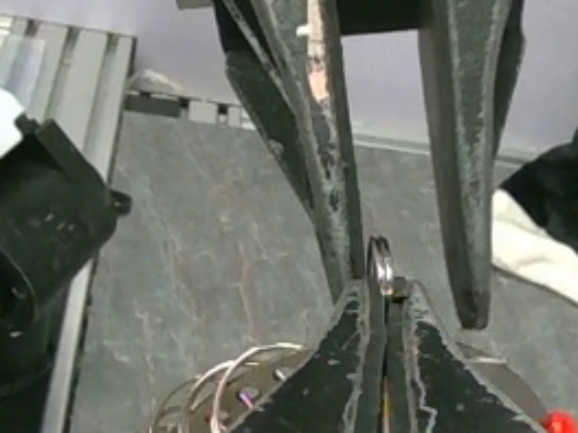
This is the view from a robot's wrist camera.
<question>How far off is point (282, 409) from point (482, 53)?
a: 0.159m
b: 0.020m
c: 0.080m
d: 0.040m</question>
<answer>c: 0.080m</answer>
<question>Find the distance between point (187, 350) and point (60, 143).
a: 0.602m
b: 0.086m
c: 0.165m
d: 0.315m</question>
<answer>c: 0.165m</answer>
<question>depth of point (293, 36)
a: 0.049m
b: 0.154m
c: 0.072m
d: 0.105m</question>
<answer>b: 0.154m</answer>
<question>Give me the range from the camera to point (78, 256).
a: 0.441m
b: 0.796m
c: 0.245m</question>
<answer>a: 0.441m</answer>
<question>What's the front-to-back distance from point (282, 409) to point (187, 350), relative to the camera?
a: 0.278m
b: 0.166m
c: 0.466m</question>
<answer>c: 0.466m</answer>
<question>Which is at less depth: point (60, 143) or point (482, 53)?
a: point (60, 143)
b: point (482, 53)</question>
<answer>b: point (482, 53)</answer>
